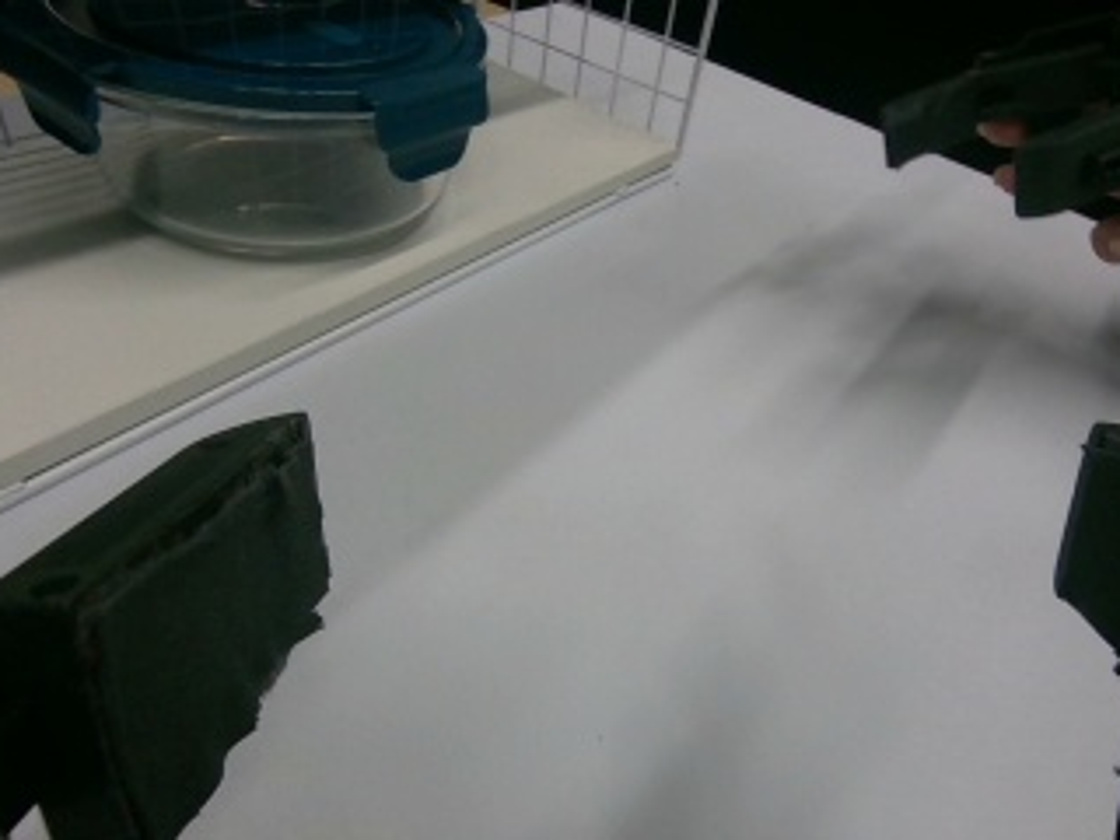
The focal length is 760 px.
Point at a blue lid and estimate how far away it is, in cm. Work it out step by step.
Location: (376, 61)
Edges: (26, 91), (484, 91)
Apparent size = 484 - 26 = 458 px
Actual size: about 14.2 cm
Depth = focal length * actual size / apparent size = 760 * 14.2 / 458 = 23.6 cm
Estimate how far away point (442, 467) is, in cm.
23.4
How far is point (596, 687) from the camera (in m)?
0.190
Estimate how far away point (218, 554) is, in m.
0.070
